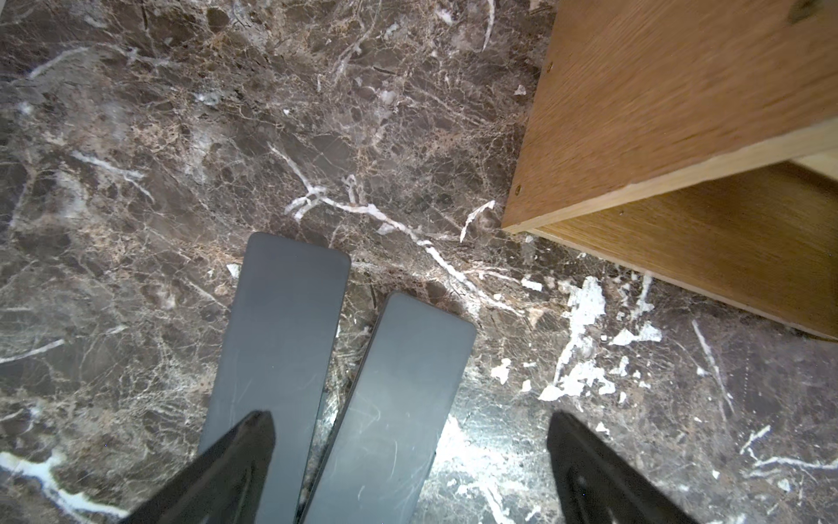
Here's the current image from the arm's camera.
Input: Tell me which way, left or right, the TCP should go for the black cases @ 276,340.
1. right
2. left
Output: 2
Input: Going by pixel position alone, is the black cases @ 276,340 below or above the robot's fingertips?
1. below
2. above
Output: 2
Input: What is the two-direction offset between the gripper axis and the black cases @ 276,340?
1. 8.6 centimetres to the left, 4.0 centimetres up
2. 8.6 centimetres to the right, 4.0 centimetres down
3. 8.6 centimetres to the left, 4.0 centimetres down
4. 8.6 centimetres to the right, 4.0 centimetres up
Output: 3
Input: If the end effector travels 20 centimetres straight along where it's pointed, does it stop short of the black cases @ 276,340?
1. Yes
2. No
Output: 2
